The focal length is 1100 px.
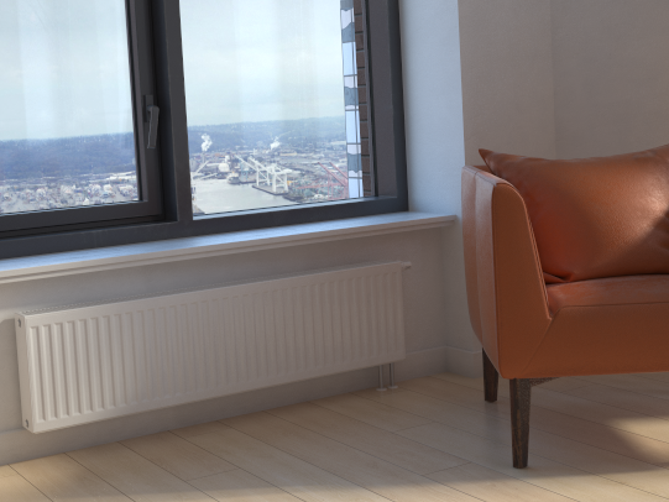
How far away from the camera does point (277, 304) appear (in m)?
3.68

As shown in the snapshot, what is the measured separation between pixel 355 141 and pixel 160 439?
4.83 ft

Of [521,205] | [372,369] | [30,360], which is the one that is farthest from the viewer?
[372,369]

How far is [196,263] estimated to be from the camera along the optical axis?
3.62 meters

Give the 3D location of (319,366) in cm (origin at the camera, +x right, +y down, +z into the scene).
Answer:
(-5, 40, 380)

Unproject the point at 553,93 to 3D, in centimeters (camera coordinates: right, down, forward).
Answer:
(83, -60, 425)

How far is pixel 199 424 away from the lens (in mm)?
3645

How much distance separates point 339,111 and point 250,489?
1.75m

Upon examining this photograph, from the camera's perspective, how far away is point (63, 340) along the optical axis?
326 centimetres

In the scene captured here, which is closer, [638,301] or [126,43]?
[638,301]

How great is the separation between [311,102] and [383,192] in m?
0.47

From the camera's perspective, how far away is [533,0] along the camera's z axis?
416 cm

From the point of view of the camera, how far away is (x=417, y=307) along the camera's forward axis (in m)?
4.16

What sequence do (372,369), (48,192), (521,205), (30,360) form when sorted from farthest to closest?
(372,369) → (48,192) → (30,360) → (521,205)

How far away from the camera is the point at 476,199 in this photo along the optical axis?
3254mm

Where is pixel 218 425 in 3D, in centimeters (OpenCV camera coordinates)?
(-38, 58, 362)

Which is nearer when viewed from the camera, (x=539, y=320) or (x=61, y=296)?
(x=539, y=320)

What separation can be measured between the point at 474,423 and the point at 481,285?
1.97 ft

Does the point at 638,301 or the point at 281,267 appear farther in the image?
the point at 281,267

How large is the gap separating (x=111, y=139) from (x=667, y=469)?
203cm

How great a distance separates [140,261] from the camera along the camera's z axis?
11.2 feet

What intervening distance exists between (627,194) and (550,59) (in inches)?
40.9

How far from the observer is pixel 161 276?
3.55m
